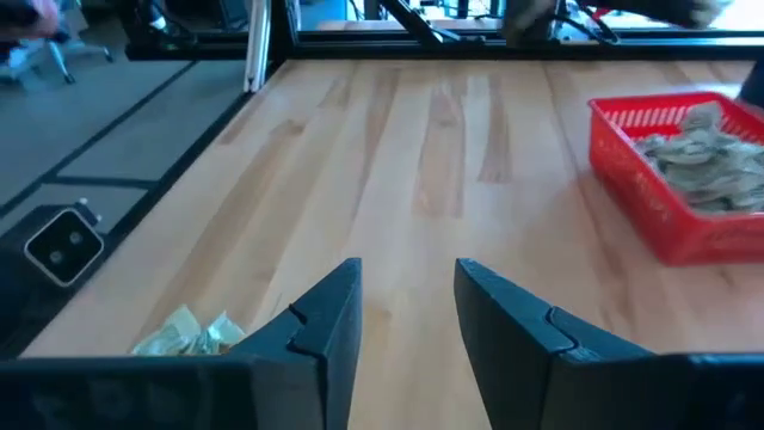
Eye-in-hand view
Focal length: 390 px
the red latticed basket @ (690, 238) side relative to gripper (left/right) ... right
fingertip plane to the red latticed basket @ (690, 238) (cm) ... 11.8
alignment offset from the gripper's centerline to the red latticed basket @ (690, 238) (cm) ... right by 17.8 and down by 4.0
